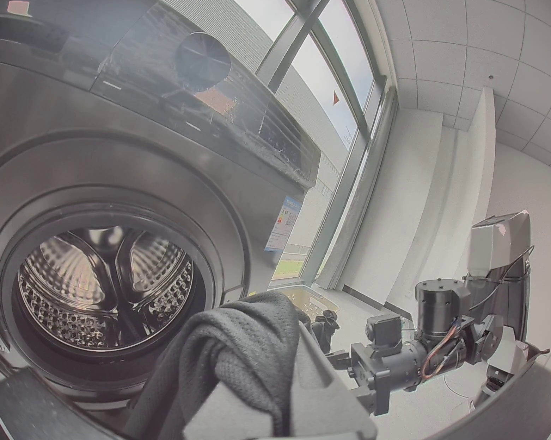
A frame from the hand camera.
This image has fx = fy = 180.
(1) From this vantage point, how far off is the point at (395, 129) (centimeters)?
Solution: roughly 219.4 centimeters
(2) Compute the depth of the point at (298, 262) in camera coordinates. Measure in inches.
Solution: roughly 77.4 inches
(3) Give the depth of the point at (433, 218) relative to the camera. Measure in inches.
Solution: roughly 74.0 inches
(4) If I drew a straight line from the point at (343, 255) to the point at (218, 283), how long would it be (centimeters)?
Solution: roughly 202.7 centimeters
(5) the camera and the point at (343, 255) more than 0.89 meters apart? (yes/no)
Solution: yes
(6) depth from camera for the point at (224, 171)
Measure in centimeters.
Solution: roughly 22.7 centimeters
